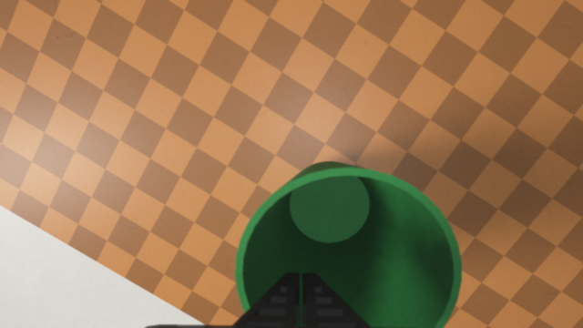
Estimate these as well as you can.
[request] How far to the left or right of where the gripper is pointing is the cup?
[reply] right 0.036 metres
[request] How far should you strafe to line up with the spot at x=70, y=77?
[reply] left 0.159 metres
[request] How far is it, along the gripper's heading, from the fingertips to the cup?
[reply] 0.065 metres
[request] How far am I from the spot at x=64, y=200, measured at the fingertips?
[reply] 0.196 metres
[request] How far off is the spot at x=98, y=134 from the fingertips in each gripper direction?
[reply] left 0.143 metres, up 0.060 metres, forward 0.084 metres
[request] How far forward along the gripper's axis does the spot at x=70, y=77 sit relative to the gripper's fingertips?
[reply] 0.083 metres
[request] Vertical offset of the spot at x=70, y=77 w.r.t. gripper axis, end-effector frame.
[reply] up 0.099 metres
